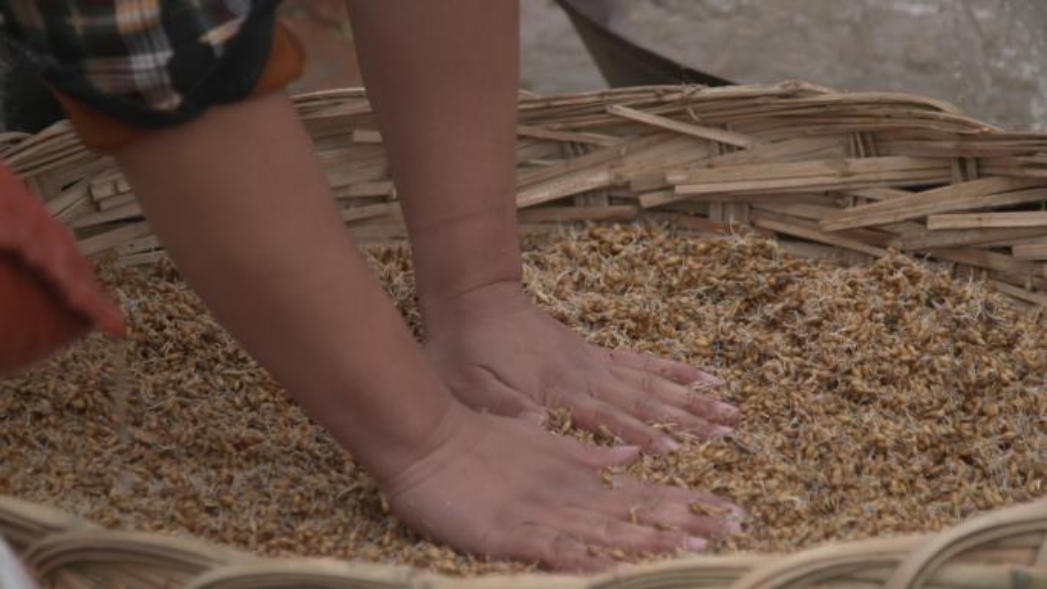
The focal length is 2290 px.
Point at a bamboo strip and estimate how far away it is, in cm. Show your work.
Location: (681, 127)
Edges: (608, 109), (753, 144)
Size in the image = √((753 − 608)² + (144 − 109)²) = 149 px
Physical size ≈ 8.5 cm
Depth = focal length × physical size ÷ size in the image = 2290 × 8.5 ÷ 149 = 130.6 cm
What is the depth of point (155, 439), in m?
1.124
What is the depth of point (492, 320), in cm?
114.0
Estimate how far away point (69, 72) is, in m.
0.880
